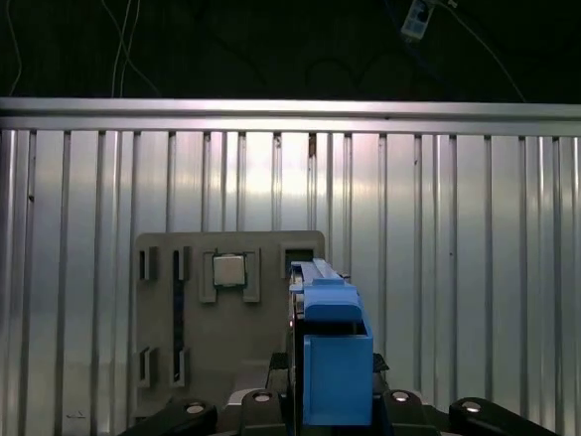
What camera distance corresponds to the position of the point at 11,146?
45.3cm

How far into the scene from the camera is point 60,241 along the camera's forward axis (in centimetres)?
44.7

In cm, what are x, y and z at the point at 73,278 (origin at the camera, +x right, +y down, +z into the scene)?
(-24.3, 6.8, 44.5)

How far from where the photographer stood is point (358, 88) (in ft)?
4.241

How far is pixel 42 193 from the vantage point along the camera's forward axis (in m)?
0.450

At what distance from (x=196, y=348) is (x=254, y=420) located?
36.0 cm

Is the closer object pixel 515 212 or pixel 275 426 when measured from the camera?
pixel 275 426

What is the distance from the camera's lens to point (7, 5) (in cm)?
132.5

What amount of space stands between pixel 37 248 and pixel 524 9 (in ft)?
5.123

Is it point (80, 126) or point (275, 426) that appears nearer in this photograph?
point (275, 426)

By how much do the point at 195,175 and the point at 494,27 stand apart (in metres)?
1.304

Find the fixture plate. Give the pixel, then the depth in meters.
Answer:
[231, 315], 0.431 meters

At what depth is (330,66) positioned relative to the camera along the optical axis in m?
1.295

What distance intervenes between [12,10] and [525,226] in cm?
164.5

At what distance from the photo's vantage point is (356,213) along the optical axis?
1.455 ft

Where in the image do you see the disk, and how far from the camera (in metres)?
(332, 353), 0.112 metres

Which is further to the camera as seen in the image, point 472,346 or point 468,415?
point 472,346

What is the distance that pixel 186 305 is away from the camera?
0.433 metres

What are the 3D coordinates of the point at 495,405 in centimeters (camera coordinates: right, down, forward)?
(5.6, 5.2, 10.6)
